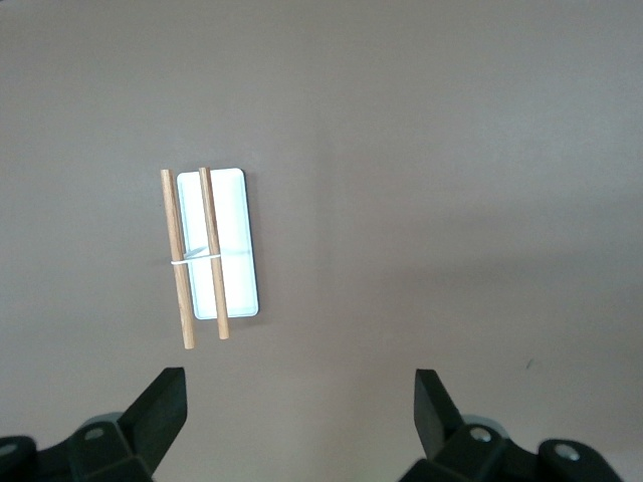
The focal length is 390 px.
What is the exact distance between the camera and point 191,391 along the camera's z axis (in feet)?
2.190

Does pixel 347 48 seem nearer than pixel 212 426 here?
Yes

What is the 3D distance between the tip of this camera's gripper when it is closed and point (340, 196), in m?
0.482

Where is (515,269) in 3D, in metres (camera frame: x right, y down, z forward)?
(0.312, 0.040, 0.632)

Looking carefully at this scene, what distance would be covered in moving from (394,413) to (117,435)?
633 millimetres

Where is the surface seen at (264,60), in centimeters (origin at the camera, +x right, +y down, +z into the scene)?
(-9.3, -28.7, 60.2)

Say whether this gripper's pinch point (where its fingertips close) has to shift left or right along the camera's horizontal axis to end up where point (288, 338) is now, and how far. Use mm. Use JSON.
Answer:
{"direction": "left", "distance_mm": 50}

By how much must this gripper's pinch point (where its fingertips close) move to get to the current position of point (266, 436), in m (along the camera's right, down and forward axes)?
(-0.090, 0.270, 0.510)

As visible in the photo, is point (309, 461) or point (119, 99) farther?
point (309, 461)

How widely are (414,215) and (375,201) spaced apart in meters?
0.067

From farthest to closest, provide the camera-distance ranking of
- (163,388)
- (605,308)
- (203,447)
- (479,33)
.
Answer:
(203,447), (605,308), (479,33), (163,388)

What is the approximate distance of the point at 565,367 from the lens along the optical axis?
64.9 centimetres

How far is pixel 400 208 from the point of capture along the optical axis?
0.624 metres

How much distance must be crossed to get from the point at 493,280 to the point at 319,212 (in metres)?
0.305

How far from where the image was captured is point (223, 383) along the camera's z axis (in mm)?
665

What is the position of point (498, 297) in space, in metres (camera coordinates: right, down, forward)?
(0.286, 0.086, 0.638)

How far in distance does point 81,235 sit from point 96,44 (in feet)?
0.996

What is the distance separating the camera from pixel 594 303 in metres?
0.636

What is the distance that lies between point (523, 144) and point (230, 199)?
1.549ft

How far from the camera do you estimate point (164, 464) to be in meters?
0.684

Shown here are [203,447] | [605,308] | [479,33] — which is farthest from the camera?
[203,447]

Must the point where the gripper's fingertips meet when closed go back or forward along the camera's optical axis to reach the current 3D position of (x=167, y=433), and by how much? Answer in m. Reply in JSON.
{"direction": "back", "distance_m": 0.032}

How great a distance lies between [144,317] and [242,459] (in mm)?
302

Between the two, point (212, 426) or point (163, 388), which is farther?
point (212, 426)

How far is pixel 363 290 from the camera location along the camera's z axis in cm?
64.1

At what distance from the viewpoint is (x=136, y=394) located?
0.670 metres

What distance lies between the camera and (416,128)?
610 mm
